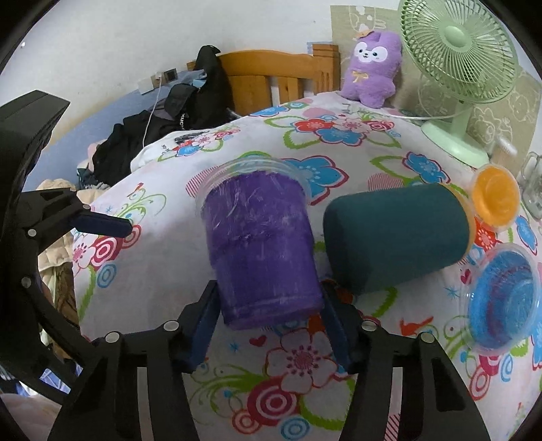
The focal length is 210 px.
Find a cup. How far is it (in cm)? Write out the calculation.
Location: (251, 204)
Endpoints: (208, 248), (312, 233)
Size in the image = sqrt((312 - 208)**2 + (248 - 233)**2) = 105 px
Actual size ~ 5.5 cm
Depth = focal length * actual size / size in the image = 210 * 5.5 / 105 = 11.0 cm
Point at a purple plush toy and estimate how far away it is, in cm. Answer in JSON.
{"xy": [369, 72], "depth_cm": 32.6}
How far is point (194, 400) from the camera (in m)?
0.092
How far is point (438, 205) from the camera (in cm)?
10.3
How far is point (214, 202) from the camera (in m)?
0.109
